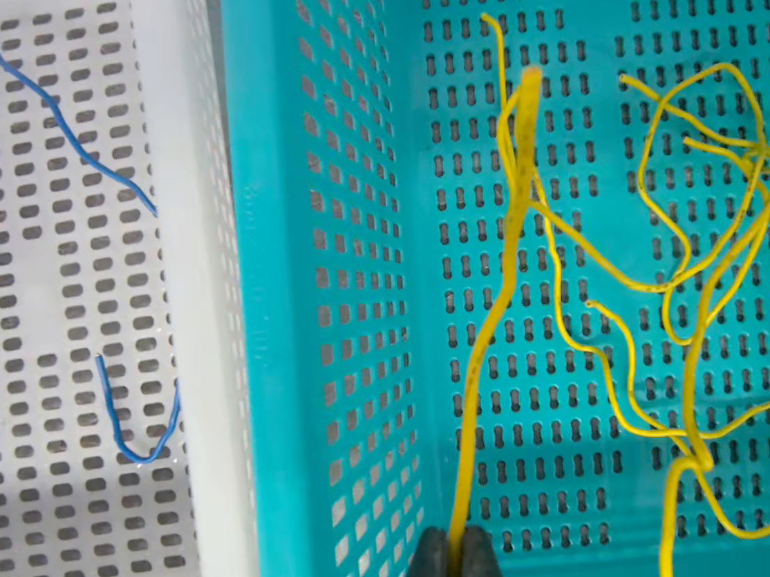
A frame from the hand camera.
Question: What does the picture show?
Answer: A gripper holds a yellow wire over a perforated teal basket with more yellow wires in it, next to a white perforated basket with blue wires.

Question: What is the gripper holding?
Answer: It is holding a yellow wire.

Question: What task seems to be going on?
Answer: Sorting wires into baskets

Question: Compute the up-down displacement of the perforated teal basket located at 311,249 from the gripper's pointing axis in the gripper frame. Measure in cm.
Answer: up: 3.9

